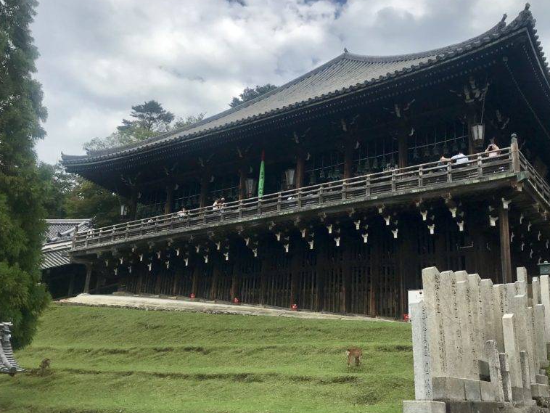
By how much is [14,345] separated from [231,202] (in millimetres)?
13202

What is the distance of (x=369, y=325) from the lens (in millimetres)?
14478

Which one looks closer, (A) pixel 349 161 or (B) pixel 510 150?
(B) pixel 510 150

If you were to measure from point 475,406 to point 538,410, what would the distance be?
2.23m

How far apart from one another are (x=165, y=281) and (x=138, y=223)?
10.2 feet

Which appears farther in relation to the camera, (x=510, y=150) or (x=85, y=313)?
(x=85, y=313)

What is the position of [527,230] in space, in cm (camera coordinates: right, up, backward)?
(918, -87, -1905)

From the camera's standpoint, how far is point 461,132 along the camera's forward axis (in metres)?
18.8

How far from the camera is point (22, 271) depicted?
12.4 metres

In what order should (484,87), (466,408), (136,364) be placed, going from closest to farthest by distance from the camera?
(466,408) → (136,364) → (484,87)

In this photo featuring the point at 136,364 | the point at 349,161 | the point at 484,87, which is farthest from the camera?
the point at 349,161

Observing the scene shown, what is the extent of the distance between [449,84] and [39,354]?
630 inches

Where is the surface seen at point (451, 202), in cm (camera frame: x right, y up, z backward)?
(551, 11, -1642)

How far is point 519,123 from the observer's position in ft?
65.9

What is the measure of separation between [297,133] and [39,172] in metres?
11.2

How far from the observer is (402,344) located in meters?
11.9

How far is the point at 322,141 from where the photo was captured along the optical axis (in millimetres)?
22080

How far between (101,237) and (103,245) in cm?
72

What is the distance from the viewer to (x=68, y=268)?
34.0 meters

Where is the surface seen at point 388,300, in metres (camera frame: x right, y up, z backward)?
(3.97, -3.27, -18.42)

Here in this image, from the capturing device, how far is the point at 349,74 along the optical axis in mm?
28765

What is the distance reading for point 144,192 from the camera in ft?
97.8

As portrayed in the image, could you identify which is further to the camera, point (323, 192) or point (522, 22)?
point (323, 192)
